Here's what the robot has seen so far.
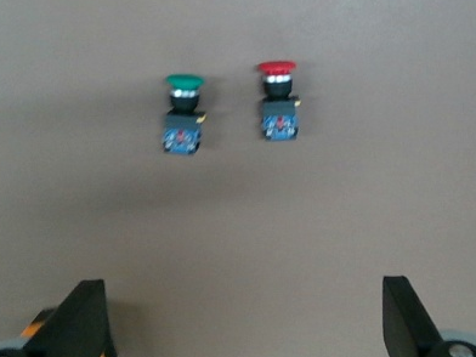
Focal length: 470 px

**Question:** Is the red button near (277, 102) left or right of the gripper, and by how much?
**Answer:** That's 0.6 inches right.

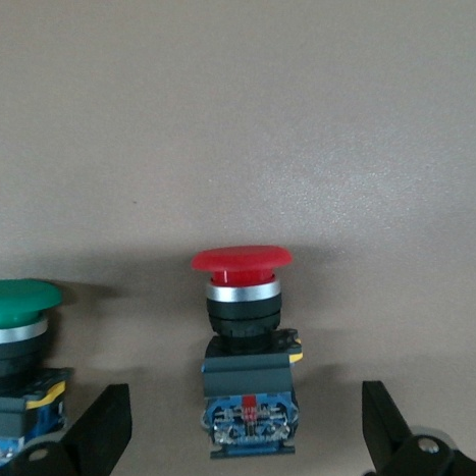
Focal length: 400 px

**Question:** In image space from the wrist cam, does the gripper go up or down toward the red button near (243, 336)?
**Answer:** Should be up.

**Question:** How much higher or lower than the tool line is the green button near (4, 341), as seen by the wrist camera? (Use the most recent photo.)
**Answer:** Target offset 1.0 inches up.

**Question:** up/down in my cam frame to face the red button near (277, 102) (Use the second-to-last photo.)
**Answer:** The answer is up.

